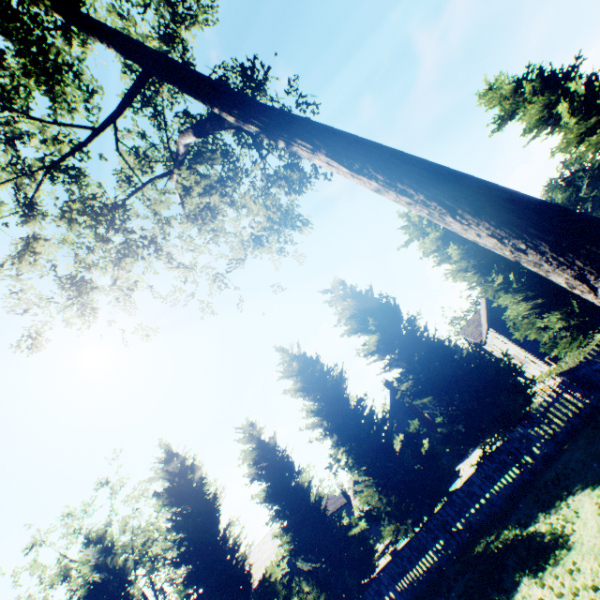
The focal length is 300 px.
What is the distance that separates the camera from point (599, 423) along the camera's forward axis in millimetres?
9242

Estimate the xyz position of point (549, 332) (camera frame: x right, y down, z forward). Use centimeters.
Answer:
(1243, 161, 1493)

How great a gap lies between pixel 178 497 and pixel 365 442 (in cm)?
1181

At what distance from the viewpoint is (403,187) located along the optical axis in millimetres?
3504

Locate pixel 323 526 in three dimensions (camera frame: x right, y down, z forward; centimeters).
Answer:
(117, 1105, 1465)

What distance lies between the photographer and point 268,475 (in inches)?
615

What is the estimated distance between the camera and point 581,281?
257 cm

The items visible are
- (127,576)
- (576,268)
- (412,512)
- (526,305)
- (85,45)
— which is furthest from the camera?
(127,576)

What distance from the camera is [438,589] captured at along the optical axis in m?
9.61

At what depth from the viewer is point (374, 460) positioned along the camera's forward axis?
1435 centimetres

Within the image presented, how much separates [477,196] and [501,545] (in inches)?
399

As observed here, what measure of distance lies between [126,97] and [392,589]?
57.0 feet

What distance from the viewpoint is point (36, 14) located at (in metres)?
7.54

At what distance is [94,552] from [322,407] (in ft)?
59.1

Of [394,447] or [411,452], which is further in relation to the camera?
[394,447]

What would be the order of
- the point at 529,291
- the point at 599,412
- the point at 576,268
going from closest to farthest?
the point at 576,268 < the point at 599,412 < the point at 529,291

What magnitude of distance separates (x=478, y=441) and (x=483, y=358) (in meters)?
3.55

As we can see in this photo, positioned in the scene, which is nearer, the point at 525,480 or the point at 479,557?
the point at 479,557

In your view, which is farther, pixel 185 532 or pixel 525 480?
pixel 185 532

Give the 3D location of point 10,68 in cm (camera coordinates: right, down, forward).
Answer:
(-850, -679, 882)

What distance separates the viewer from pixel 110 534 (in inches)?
1131

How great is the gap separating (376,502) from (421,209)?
14382mm

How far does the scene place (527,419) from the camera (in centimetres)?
1080
